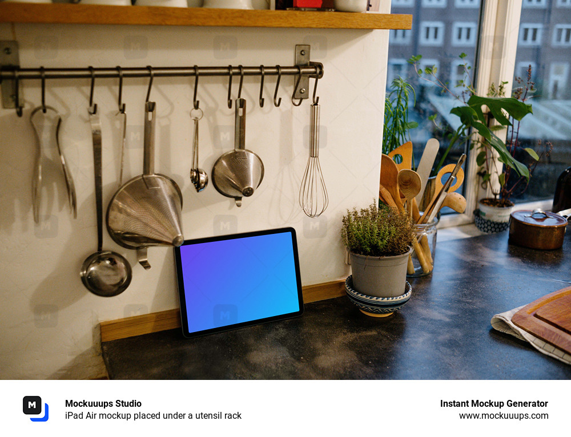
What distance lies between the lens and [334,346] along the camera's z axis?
107 cm

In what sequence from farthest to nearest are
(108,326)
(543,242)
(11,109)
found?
(543,242) → (108,326) → (11,109)

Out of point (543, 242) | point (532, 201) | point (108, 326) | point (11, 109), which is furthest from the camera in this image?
point (532, 201)

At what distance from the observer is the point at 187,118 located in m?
1.01

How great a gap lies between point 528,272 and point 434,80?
67 cm

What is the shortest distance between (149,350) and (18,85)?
0.55 metres

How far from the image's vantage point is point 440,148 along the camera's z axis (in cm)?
176

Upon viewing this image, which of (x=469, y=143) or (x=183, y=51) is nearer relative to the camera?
(x=183, y=51)

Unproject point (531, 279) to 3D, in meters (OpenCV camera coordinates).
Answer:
(0.66, 0.16, 1.38)

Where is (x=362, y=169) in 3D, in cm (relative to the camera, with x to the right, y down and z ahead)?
(18, -12, 123)

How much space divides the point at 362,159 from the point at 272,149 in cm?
24

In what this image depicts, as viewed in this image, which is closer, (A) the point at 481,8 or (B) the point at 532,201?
(A) the point at 481,8

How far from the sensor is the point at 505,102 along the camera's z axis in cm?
145

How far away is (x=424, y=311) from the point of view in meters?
1.22

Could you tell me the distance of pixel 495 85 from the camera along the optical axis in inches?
68.5

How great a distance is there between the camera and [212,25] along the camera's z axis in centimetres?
86

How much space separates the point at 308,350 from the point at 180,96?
0.56 metres

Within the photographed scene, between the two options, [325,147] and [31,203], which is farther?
[325,147]

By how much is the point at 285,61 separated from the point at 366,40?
203 mm

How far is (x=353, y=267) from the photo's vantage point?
1181mm

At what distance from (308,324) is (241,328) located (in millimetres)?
149

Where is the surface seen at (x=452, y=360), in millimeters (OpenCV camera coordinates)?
(330, 281, 1021)

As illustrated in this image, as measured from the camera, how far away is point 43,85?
855 millimetres
